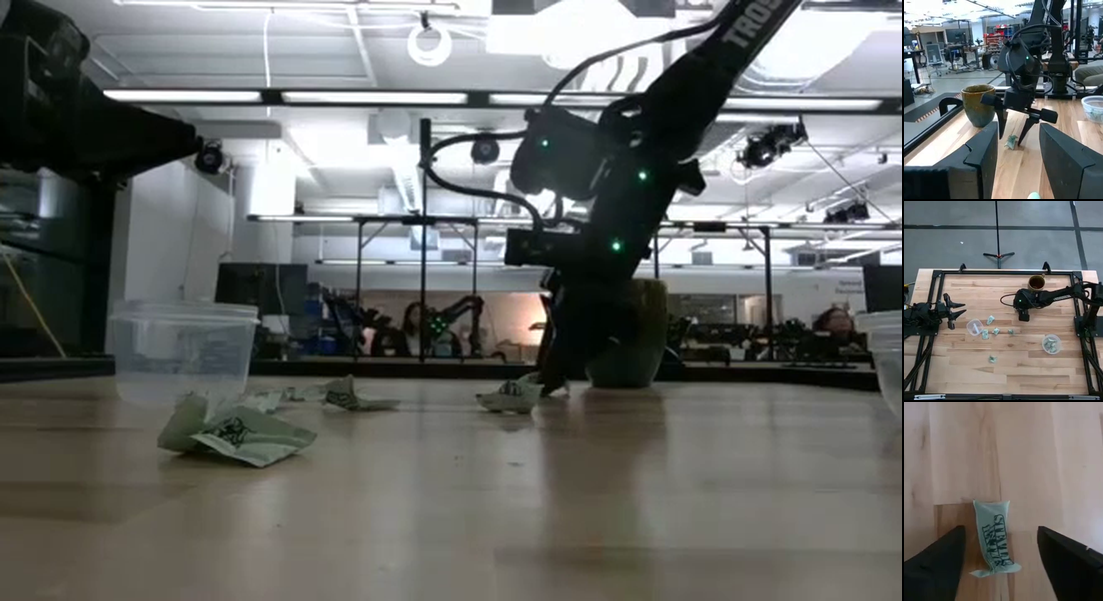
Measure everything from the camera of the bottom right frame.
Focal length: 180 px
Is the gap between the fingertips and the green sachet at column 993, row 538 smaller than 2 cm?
Yes
